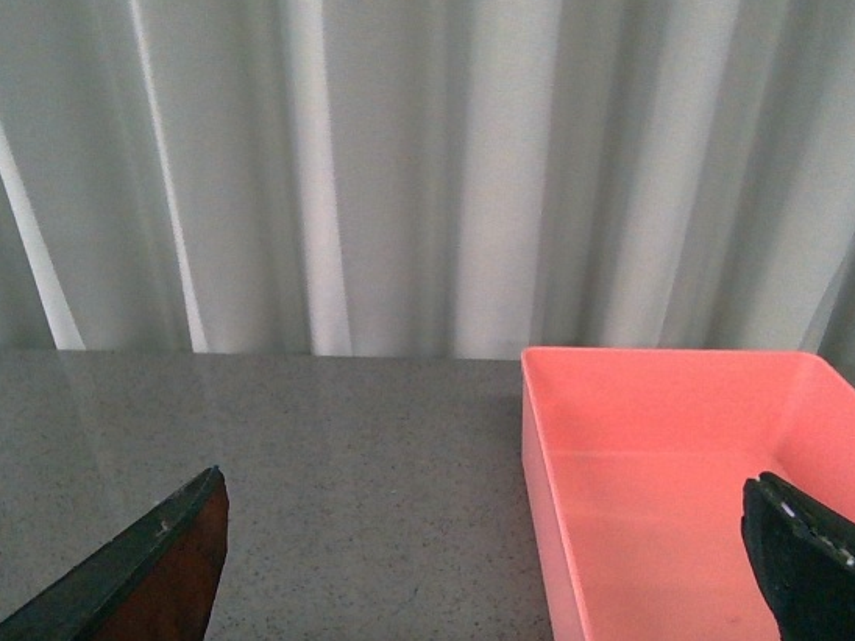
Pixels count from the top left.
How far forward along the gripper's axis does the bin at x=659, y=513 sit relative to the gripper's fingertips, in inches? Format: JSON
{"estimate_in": 11.3}

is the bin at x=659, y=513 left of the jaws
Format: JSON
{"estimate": false}

